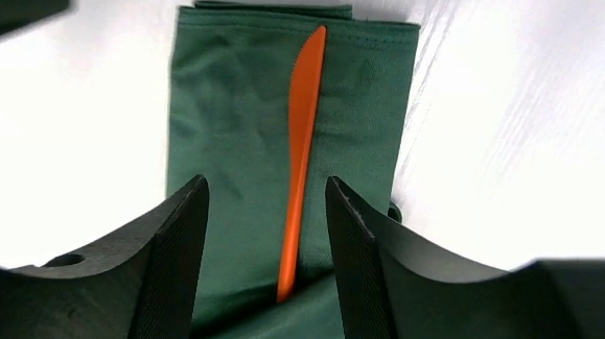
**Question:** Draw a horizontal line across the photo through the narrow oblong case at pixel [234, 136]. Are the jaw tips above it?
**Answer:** No.

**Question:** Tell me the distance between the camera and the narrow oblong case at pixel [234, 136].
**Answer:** 18.5 centimeters.

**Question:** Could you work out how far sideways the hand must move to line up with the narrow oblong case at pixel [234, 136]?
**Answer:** 1.4 centimeters left.

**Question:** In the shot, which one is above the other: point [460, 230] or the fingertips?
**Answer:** The fingertips.

